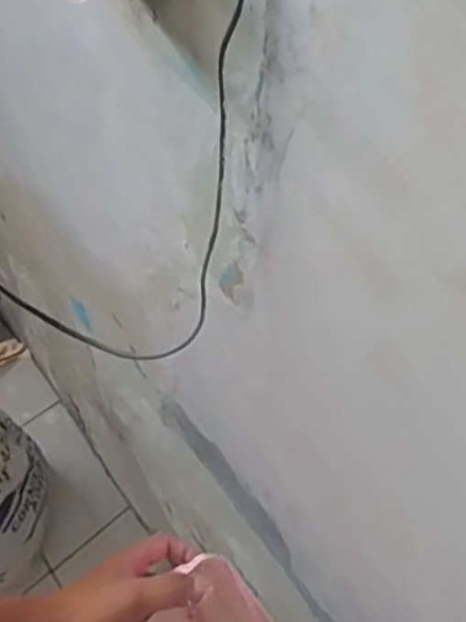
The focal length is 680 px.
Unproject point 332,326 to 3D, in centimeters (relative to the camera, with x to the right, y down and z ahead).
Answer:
(6.8, 0.7, 47.5)

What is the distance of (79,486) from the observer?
1634 millimetres

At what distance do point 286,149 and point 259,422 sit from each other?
379mm

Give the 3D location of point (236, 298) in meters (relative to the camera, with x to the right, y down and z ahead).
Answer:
(0.003, -0.015, 0.595)

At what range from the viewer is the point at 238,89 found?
417 millimetres

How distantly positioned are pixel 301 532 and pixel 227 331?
0.26 m

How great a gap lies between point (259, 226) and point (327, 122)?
14.0cm

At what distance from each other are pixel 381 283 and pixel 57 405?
54.26 inches

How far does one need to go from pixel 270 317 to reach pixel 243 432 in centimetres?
25.8

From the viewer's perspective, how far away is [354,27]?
0.31m

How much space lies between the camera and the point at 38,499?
1435mm

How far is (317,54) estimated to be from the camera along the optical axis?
339 mm

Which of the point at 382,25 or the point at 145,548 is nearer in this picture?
the point at 382,25

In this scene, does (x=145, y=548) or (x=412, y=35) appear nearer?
(x=412, y=35)

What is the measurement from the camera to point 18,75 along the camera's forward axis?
0.75 m

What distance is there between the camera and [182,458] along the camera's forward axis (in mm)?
1093

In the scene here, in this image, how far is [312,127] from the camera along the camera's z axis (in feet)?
1.24

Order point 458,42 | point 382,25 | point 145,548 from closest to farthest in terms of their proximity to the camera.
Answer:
point 458,42
point 382,25
point 145,548

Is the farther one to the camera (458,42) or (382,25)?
(382,25)

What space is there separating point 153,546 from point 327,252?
13.91 inches

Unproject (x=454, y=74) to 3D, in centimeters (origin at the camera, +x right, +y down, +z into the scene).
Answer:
(9.6, -10.2, 27.6)

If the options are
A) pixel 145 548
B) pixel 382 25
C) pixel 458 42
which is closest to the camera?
pixel 458 42

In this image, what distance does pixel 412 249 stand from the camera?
14.13 inches
